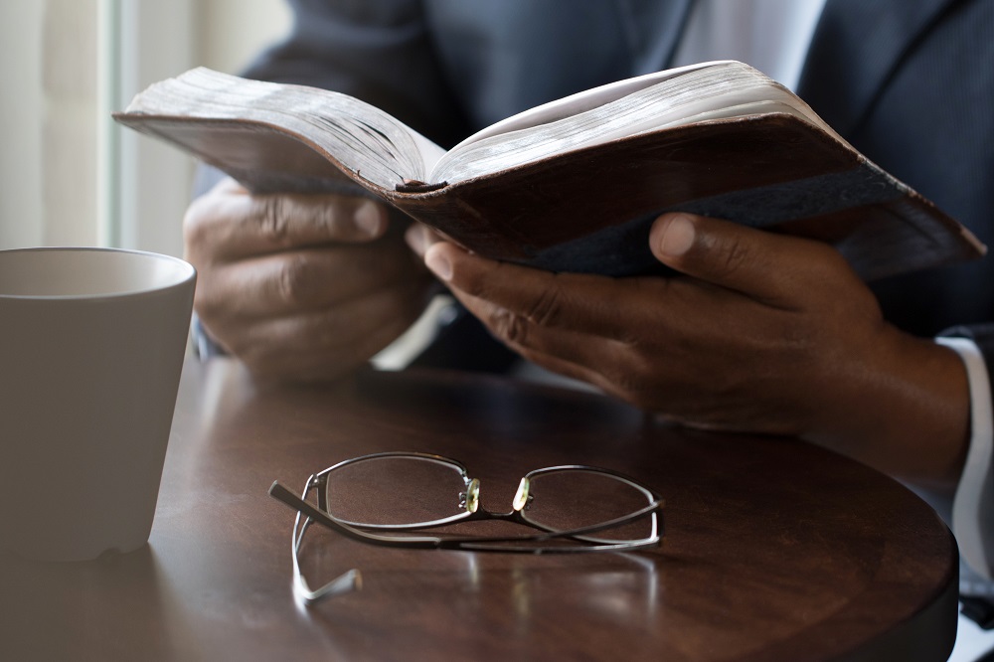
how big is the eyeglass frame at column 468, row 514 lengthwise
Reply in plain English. 0.118 metres, roughly.
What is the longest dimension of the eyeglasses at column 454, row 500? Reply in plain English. Best guess, 0.134 metres.
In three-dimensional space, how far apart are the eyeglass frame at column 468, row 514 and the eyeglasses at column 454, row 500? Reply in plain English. Straight line: 0.030 metres.
